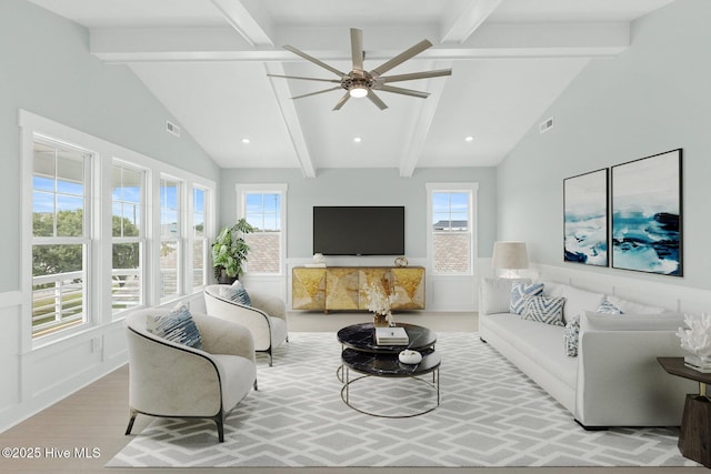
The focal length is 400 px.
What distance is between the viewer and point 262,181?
24.2ft

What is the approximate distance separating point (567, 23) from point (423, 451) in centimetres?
385

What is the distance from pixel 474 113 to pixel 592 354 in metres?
3.76

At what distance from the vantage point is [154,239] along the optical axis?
498 centimetres

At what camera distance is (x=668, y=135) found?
10.9ft

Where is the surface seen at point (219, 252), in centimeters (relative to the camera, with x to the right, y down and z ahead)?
(-228, 26, 665)

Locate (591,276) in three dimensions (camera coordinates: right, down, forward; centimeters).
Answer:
(260, 44, 438)

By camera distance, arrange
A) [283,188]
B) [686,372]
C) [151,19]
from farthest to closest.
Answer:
[283,188] → [151,19] → [686,372]

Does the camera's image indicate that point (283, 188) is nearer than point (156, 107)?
No

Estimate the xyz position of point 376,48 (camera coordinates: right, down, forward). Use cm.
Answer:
(19, -175, 369)

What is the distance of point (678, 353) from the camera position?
8.87ft

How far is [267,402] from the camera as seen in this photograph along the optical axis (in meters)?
3.28

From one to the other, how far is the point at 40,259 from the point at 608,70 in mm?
5620

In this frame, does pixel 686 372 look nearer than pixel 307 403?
Yes

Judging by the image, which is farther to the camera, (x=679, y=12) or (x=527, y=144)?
(x=527, y=144)

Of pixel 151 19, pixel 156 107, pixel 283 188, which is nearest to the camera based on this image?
pixel 151 19

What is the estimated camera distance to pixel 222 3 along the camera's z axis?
2.94 metres

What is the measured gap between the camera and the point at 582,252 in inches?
180

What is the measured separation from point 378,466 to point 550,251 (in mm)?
4113

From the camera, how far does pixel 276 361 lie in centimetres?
435

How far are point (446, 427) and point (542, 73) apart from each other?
4.01m

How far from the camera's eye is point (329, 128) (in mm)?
5918

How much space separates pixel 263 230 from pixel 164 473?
17.8 feet
